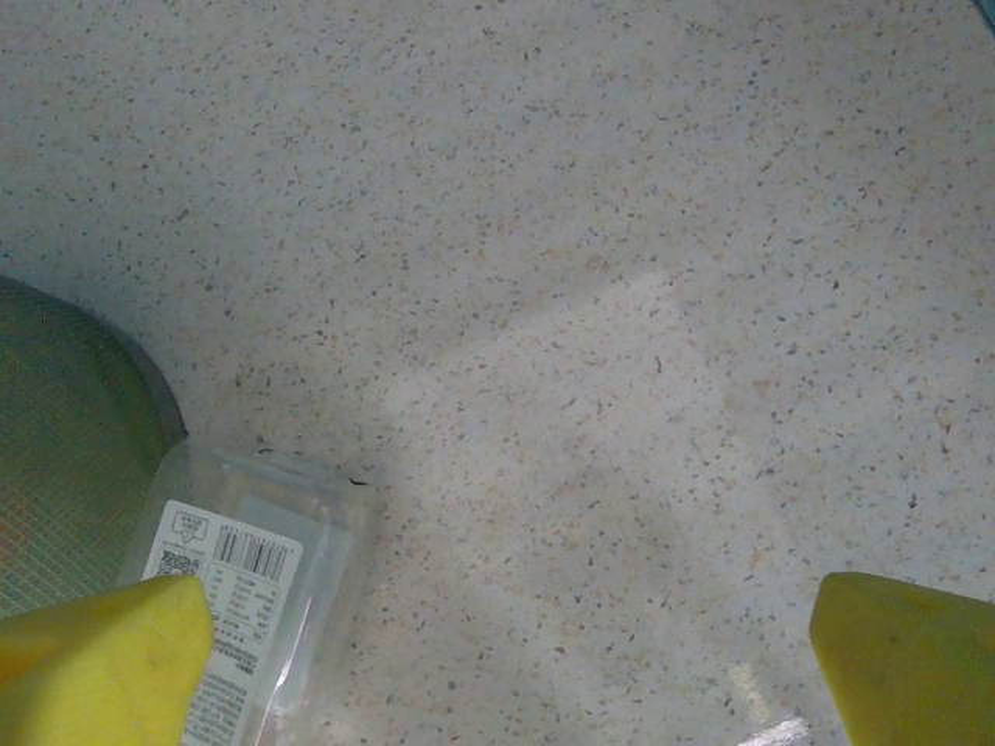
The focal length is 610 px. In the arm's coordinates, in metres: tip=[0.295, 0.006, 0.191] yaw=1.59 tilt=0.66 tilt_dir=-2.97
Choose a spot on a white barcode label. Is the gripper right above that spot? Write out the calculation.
White barcode label: pixel (243, 563)
Going straight down, the gripper lands at: (556, 533)
Offset right in the image ~ -0.118 m
Offset up in the image ~ -0.008 m
Image right, in the arm's axes = (cos(yaw), sin(yaw)) = (cos(1.59), sin(1.59)) = (-0.019, 1.000)
Image up, in the arm's axes = (-sin(yaw), cos(yaw)) = (-1.000, -0.019)
Move = offset right * image right + offset up * image up = -0.118 * (-0.019, 1.000) + (-0.008) * (-1.000, -0.019) = (0.010, -0.118) m
New position = tip + move = (0.295, 0.006) + (0.010, -0.118) = (0.305, -0.112) m
Distance to move = sqrt(0.010**2 + (-0.118)**2) = 0.118 m
Lined up (within 0.02 m)? 0.118 >= 0.02, so no
